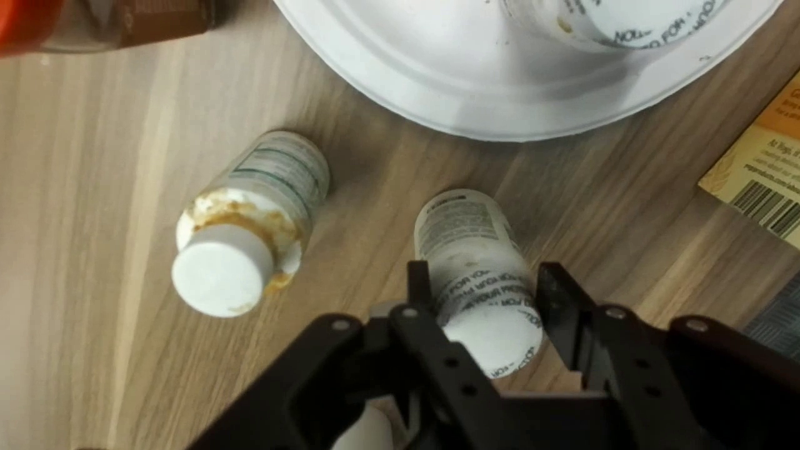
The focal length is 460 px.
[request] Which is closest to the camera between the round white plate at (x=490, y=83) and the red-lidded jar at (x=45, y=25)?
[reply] red-lidded jar
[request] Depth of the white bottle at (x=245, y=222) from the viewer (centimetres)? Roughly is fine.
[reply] 14
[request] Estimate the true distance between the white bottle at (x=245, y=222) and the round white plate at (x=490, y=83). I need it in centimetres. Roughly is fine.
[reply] 11
